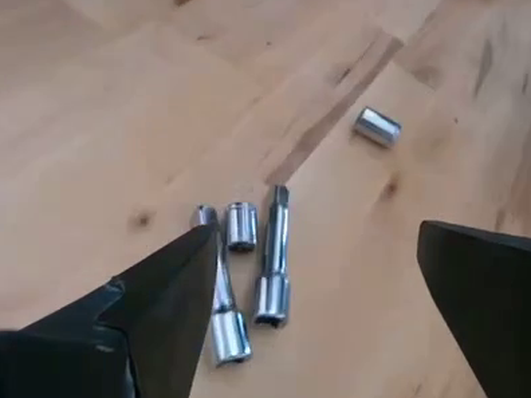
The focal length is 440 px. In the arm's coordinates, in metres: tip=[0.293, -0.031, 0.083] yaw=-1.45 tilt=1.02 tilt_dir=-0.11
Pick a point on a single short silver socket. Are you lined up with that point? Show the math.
Single short silver socket: pixel (376, 127)
Going straight down, the gripper lands at: (233, 329)
Error right in the image ≈ 0.082 m
Error up in the image ≈ 0.130 m
Image right, in the arm's axes = (cos(yaw), sin(yaw)) = (cos(-1.45), sin(-1.45)) = (0.121, -0.993)
Image up, in the arm's axes = (-sin(yaw), cos(yaw)) = (0.993, 0.121)
Move = error right × image right + error up × image up = 0.082 × (0.121, -0.993) + 0.130 × (0.993, 0.121) = (0.139, -0.066) m
Target = tip + move = (0.293, -0.031) + (0.139, -0.066) = (0.432, -0.097) m
Distance to move = √(0.139² + (-0.066)²) = 0.154 m
Lined up (within 0.02 m)? 0.154 ≥ 0.02, so no
